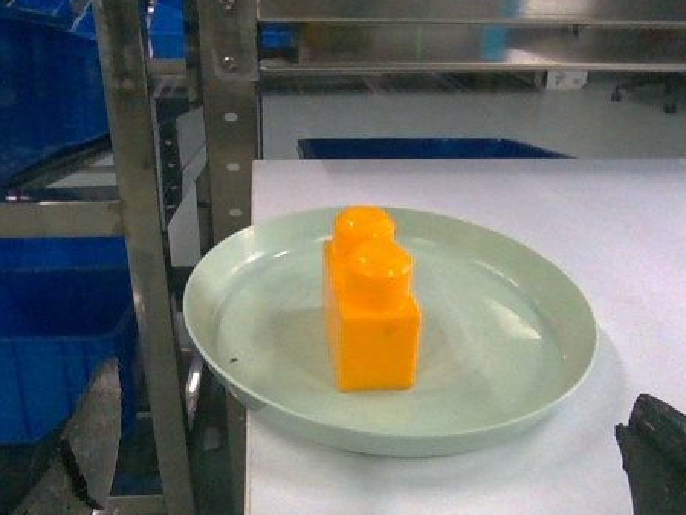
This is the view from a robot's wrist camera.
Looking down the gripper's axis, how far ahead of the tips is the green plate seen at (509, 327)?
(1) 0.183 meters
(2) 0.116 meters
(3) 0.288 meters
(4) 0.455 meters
(1) 0.183 meters
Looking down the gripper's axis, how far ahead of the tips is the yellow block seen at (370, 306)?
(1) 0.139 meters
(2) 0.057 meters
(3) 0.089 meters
(1) 0.139 meters
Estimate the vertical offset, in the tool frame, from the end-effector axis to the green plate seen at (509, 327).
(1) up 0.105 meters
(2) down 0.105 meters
(2) down 0.105 meters
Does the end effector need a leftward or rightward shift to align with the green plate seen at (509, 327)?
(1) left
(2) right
(2) right
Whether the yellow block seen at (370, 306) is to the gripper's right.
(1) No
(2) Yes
(2) Yes
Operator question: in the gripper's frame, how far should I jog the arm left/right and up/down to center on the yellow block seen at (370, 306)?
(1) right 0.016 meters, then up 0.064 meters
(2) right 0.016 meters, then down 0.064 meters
(2) right 0.016 meters, then down 0.064 meters
